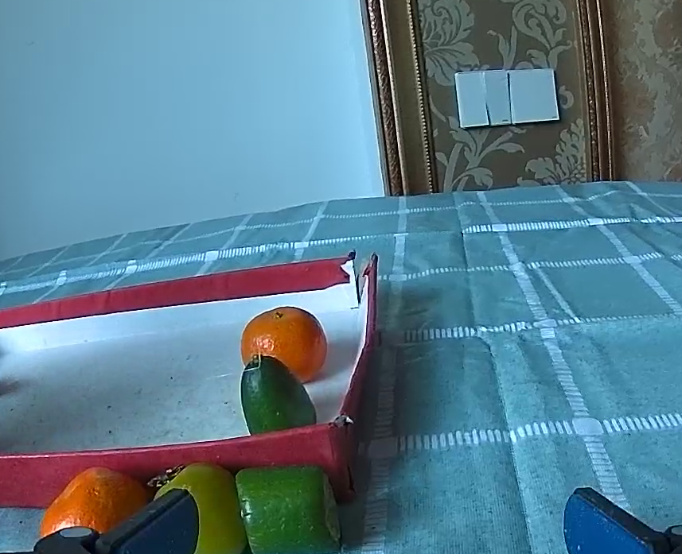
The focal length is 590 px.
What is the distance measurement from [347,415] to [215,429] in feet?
0.302

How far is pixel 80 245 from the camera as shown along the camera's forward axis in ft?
2.468

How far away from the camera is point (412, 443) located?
24.4 cm

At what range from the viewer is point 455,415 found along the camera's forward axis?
10.19 inches

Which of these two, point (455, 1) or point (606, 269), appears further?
point (455, 1)

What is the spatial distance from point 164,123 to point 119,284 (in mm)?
460

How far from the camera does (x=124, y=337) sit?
395 millimetres

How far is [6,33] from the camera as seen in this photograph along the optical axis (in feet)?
2.736

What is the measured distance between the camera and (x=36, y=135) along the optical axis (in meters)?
0.889

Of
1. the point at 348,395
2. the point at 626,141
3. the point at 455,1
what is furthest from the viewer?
the point at 626,141

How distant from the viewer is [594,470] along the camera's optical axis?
0.672ft

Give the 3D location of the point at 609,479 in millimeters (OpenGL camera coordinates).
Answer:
(101, -75, -199)

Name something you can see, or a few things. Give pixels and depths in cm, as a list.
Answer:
- dark green fruit [275, 397]: 25.1 cm
- yellow-green fruit [214, 524]: 18.4 cm
- tray [111, 464]: 20.9 cm

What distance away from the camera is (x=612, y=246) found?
447 mm

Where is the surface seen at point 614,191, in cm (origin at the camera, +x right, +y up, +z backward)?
(30.2, 10.3, -61.2)

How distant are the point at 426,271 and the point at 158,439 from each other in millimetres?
243

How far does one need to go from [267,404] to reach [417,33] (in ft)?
2.484
